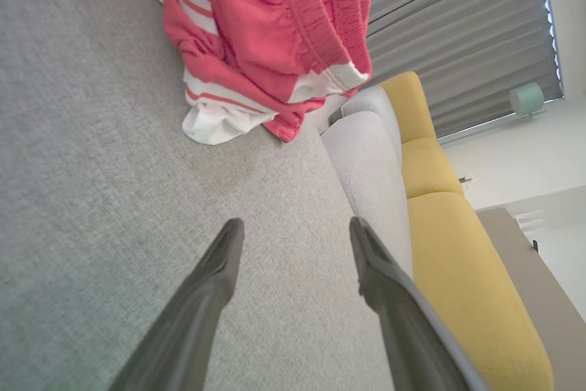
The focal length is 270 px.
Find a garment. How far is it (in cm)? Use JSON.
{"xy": [274, 50], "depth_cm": 14.6}
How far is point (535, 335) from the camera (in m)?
0.744
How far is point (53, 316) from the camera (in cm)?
9.1
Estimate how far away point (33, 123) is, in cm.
9.8
